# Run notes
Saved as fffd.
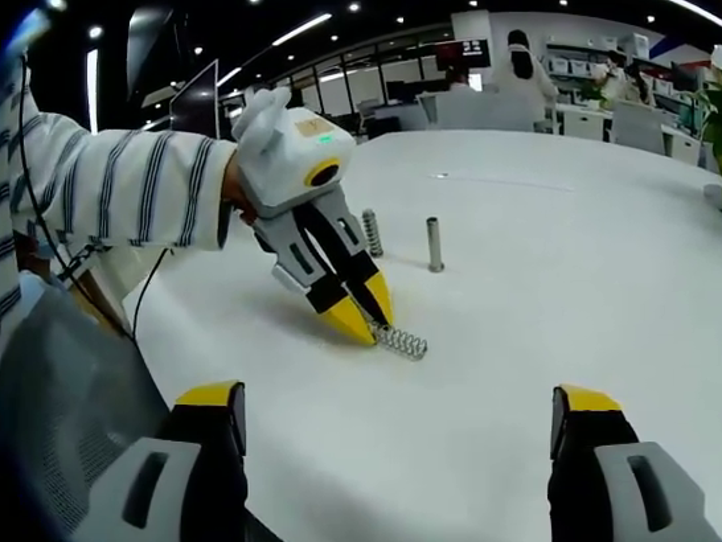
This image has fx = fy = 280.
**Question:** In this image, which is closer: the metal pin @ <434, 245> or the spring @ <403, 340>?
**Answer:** spring

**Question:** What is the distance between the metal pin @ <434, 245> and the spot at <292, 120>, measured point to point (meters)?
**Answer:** 0.177

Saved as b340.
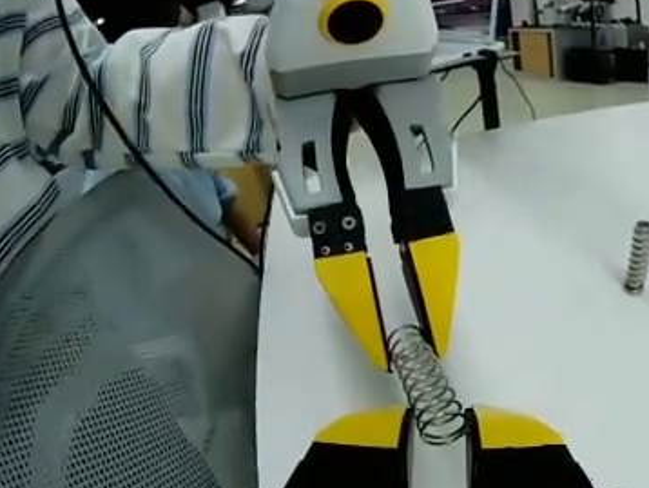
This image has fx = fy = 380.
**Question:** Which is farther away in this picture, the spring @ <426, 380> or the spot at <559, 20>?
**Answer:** spot at <559, 20>

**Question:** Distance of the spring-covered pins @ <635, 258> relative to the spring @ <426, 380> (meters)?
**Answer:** 0.192

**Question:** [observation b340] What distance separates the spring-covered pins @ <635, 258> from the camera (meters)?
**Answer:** 0.197

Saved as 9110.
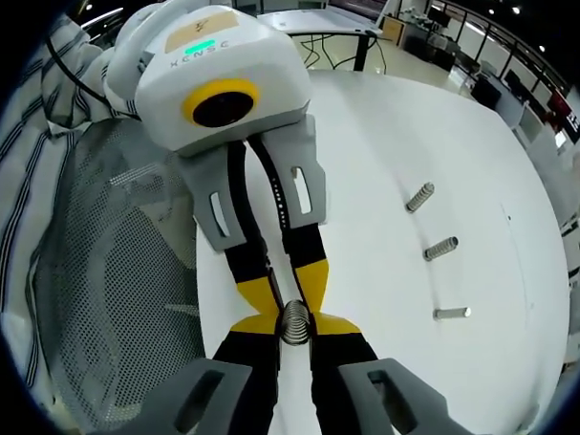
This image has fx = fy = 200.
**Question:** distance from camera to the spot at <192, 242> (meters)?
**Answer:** 0.268

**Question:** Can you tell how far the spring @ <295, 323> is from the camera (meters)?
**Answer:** 0.107

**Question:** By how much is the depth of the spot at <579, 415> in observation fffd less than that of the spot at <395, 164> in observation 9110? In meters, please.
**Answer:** 0.217

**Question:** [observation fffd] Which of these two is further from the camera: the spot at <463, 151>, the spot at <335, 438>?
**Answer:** spot at <463, 151>

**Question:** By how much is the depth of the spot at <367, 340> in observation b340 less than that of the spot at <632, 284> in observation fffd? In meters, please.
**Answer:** 0.045

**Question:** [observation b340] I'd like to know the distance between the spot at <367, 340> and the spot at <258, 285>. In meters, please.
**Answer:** 0.268

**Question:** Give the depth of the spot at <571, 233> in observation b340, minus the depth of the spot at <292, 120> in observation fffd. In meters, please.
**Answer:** 0.137

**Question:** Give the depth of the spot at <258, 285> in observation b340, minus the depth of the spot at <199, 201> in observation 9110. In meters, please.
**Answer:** 0.284

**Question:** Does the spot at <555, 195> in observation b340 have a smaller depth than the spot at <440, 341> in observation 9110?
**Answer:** No.

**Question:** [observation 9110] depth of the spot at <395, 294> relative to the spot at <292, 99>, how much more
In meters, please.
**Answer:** 0.126

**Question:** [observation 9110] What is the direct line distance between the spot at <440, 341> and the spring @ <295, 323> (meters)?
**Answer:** 0.217

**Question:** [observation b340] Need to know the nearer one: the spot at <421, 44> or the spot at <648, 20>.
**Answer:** spot at <421, 44>

